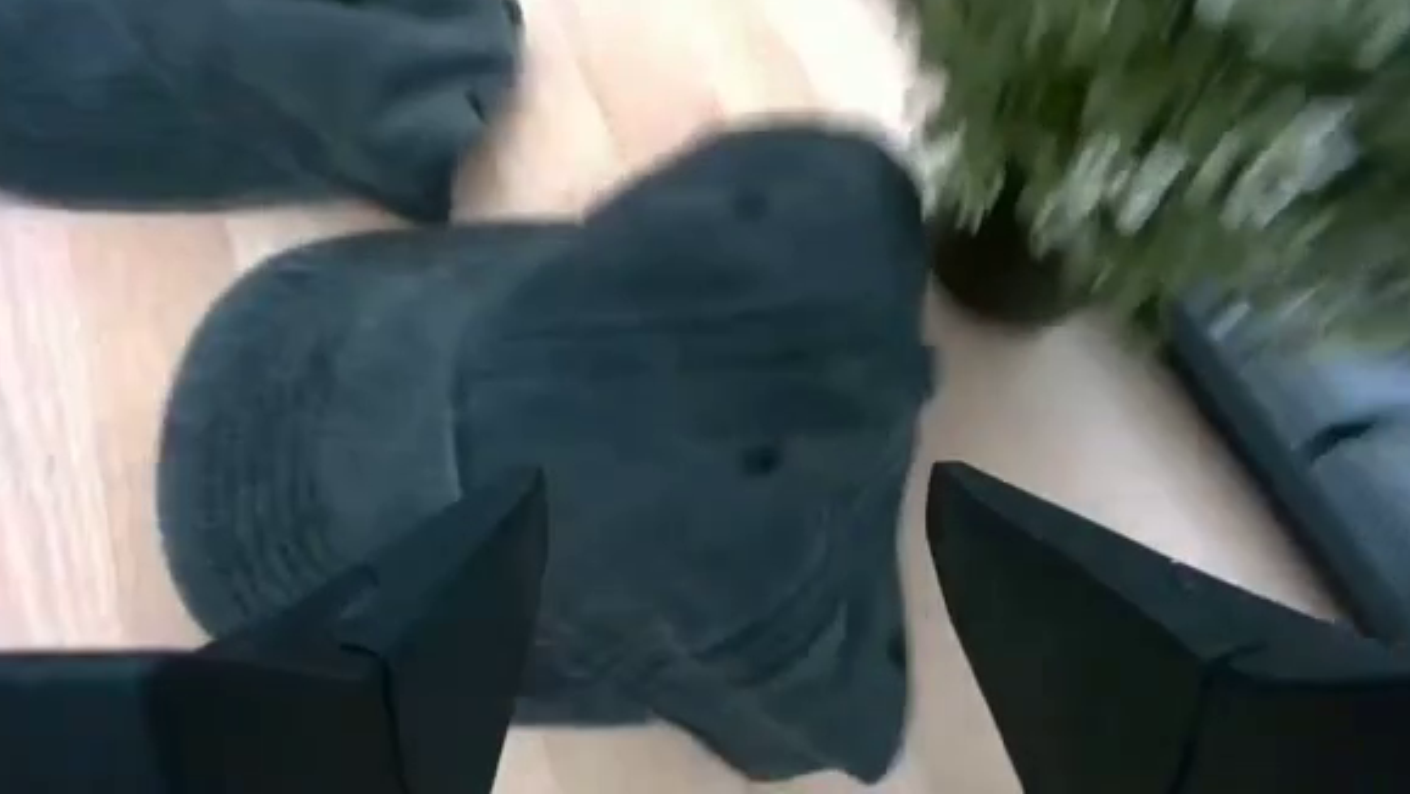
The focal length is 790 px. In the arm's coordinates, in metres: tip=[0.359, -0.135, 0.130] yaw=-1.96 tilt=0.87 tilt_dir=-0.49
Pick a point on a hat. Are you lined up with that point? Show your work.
Hat: pixel (666, 354)
Where the gripper would land if it went straight down: (665, 605)
Error right in the image ≈ -0.002 m
Error up in the image ≈ 0.057 m
Image right, in the arm's axes = (cos(yaw), sin(yaw)) = (cos(-1.96), sin(-1.96)) = (-0.379, -0.925)
Image up, in the arm's axes = (-sin(yaw), cos(yaw)) = (0.925, -0.379)
Move = error right × image right + error up × image up = -0.002 × (-0.379, -0.925) + 0.057 × (0.925, -0.379) = (0.053, -0.020) m
Target = tip + move = (0.359, -0.135) + (0.053, -0.020) = (0.412, -0.155) m
Distance to move = √(0.053² + (-0.020)²) = 0.057 m
Lined up (within 0.02 m)? 0.057 ≥ 0.02, so no
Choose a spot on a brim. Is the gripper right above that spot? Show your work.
Brim: pixel (308, 466)
Where the gripper would land if it went straight down: (665, 605)
Error right in the image ≈ -0.089 m
Error up in the image ≈ 0.035 m
Image right, in the arm's axes = (cos(yaw), sin(yaw)) = (cos(-1.96), sin(-1.96)) = (-0.379, -0.925)
Image up, in the arm's axes = (-sin(yaw), cos(yaw)) = (0.925, -0.379)
Move = error right × image right + error up × image up = -0.089 × (-0.379, -0.925) + 0.035 × (0.925, -0.379) = (0.066, 0.069) m
Target = tip + move = (0.359, -0.135) + (0.066, 0.069) = (0.425, -0.066) m
Distance to move = √(0.066² + 0.069²) = 0.095 m
Lined up (within 0.02 m)? 0.095 ≥ 0.02, so no
